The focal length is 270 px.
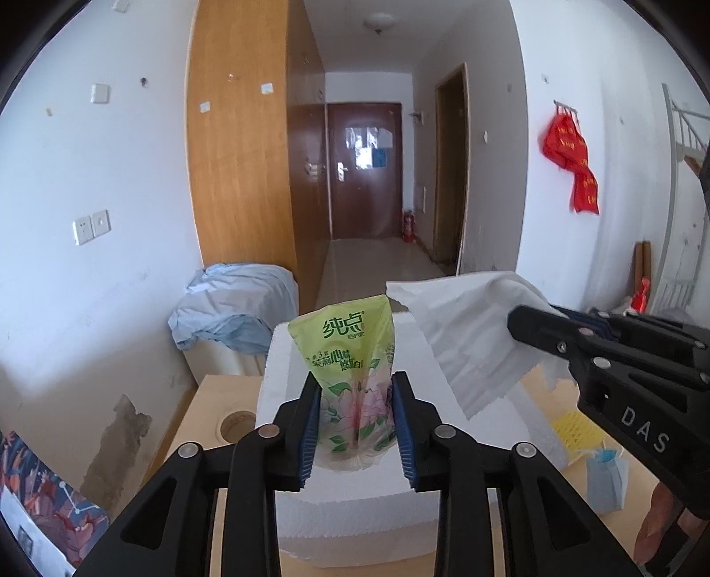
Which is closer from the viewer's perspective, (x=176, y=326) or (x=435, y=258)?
(x=176, y=326)

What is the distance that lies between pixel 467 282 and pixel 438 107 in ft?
9.550

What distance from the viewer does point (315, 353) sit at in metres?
0.115

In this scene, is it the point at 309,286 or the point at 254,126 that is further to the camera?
the point at 309,286

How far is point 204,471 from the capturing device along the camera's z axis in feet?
0.191

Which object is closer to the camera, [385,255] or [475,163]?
[475,163]

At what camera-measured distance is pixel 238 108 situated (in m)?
1.018

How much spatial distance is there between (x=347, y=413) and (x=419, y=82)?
384.8cm

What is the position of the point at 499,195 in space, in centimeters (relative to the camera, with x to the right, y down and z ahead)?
(91.2, -71.9, 146.0)

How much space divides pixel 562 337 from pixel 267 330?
111.9 centimetres

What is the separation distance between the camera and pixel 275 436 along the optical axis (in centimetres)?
7.3

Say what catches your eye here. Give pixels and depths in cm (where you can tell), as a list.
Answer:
- blue face mask [608, 479]
- tissue sheet [466, 329]: 12.5 cm
- green tissue pack [351, 354]: 11.6 cm
- white foam box [355, 511]: 9.7 cm

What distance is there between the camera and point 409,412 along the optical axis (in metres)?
0.090

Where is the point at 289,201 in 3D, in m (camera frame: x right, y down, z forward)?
(-0.345, -0.550, 1.291)

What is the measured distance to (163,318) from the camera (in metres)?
1.036

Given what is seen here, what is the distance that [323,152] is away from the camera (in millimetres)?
2822

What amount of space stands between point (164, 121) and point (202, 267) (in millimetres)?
882

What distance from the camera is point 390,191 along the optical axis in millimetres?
3569
